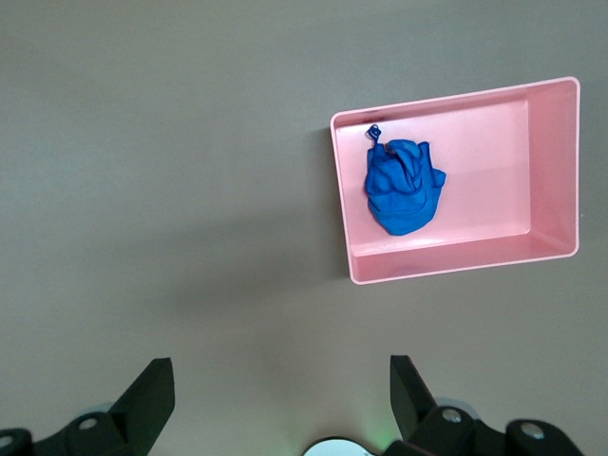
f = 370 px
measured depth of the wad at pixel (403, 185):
55.8 cm.
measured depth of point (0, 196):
62.0 cm.
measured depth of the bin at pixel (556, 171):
52.5 cm.
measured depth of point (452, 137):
57.7 cm.
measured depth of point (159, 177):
60.6 cm.
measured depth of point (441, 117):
57.1 cm.
